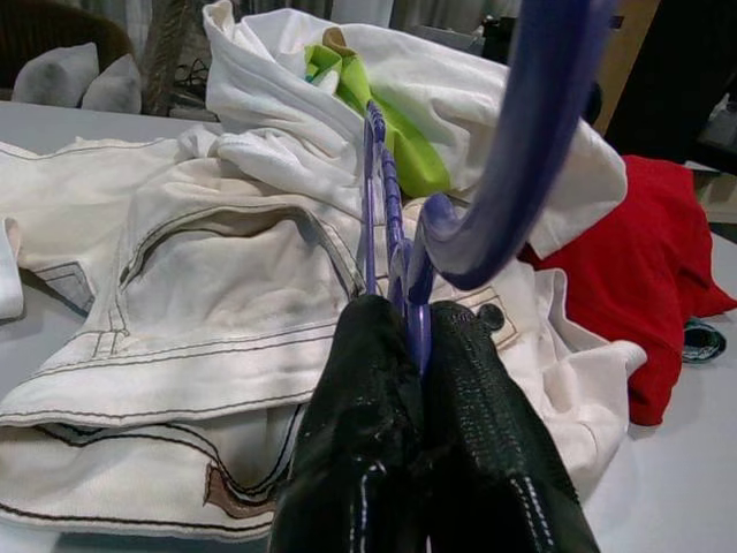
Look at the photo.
What's the distance between the surface at (x=599, y=380) and the surface at (x=401, y=345)?
Answer: Approximately 236 mm.
In this picture, how far from the camera is the surface at (x=206, y=349)?
Answer: Approximately 189 mm.
how far away is the surface at (x=218, y=418) from the surface at (x=417, y=288)
Answer: Approximately 125 mm.
Work out how far the surface at (x=218, y=418) is from the camera's viewpoint.
Answer: Approximately 174 mm.
